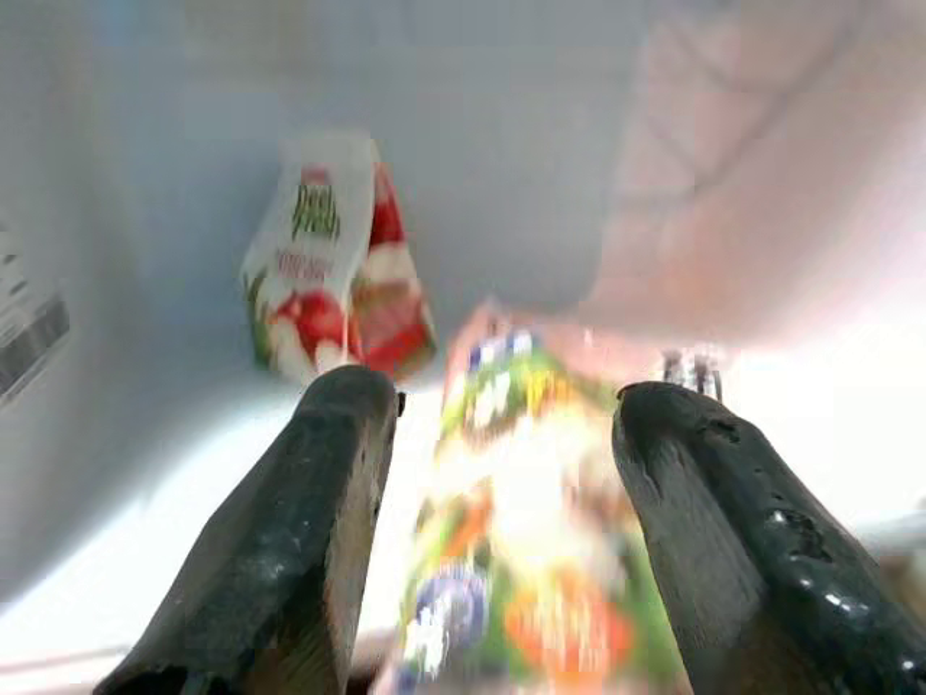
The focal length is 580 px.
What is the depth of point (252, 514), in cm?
6.1
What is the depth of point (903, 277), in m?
0.236
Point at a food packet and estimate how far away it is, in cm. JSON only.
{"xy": [333, 288], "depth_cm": 23.1}
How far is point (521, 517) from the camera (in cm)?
16.2
